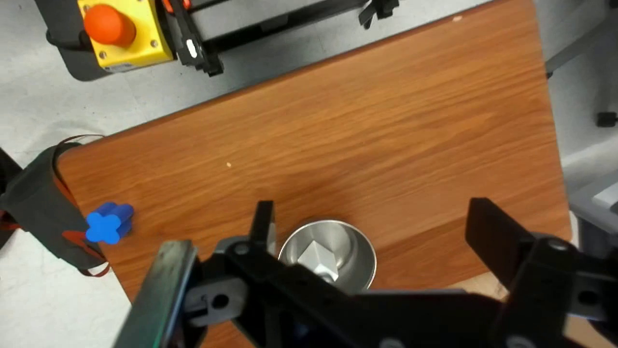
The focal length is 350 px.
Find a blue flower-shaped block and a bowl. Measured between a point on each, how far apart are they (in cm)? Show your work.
Blue flower-shaped block: at (108, 224), depth ~ 39.6 cm
Bowl: at (358, 258), depth ~ 45.7 cm
Gap in the image plane ~ 29.3 cm
Depth gap = 45.7 - 39.6 = 6.1 cm
Straight-line distance = sqrt(gap in the image plane**2 + depth gap**2) = sqrt(29.3**2 + 6.1**2) = 29.9 cm
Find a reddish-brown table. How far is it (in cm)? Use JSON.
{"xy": [347, 126], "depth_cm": 43.2}
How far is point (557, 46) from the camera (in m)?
1.19
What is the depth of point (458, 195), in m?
0.46
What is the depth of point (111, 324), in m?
1.28
